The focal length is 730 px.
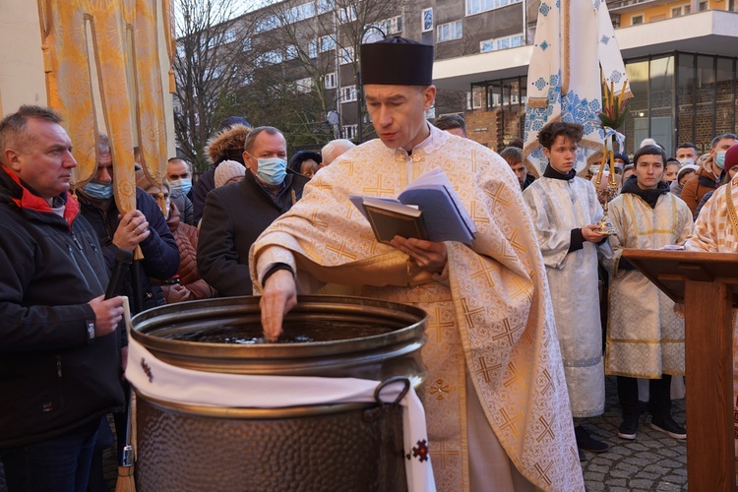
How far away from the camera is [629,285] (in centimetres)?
535

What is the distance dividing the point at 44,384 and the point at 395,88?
1698 mm

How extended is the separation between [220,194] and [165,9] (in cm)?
115

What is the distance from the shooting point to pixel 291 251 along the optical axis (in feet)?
7.27

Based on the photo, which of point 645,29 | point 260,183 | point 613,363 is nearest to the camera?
point 260,183

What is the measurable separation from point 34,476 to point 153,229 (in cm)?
151

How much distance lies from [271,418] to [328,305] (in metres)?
0.65

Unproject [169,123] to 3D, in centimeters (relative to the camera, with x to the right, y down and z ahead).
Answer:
(-310, -190, 1134)

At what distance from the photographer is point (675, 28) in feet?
64.6

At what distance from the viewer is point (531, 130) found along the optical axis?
558cm

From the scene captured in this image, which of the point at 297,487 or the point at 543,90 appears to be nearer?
the point at 297,487

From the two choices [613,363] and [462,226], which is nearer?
[462,226]

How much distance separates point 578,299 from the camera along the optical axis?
4977 mm

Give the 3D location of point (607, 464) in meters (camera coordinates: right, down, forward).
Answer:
(1.51, 1.39, 4.62)

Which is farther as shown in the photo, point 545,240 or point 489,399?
point 545,240

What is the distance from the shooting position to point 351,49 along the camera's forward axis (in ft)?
107

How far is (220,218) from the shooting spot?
13.7ft

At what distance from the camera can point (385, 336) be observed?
1527 millimetres

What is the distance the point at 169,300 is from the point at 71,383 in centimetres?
188

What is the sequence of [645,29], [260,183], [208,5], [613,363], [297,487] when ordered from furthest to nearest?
[208,5]
[645,29]
[613,363]
[260,183]
[297,487]

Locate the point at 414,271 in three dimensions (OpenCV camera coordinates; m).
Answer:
(0.15, 0.08, 2.35)

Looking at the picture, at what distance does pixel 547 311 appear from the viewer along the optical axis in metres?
2.36

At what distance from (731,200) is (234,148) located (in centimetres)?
394
